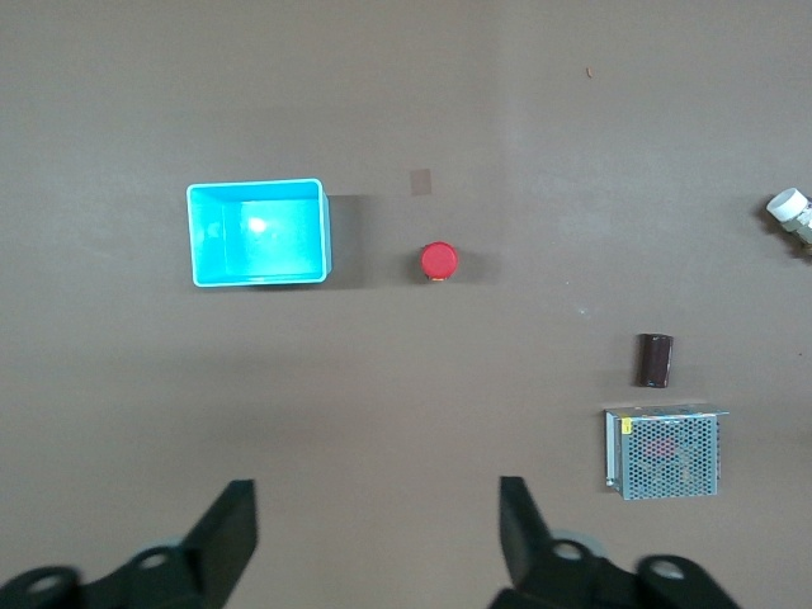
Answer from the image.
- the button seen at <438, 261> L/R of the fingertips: right
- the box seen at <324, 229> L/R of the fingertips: left
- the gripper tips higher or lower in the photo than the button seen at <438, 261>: lower
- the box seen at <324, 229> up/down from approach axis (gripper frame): up 12 cm
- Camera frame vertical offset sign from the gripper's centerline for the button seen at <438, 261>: up
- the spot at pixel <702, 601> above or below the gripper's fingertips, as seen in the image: below
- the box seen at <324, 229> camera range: 52 cm
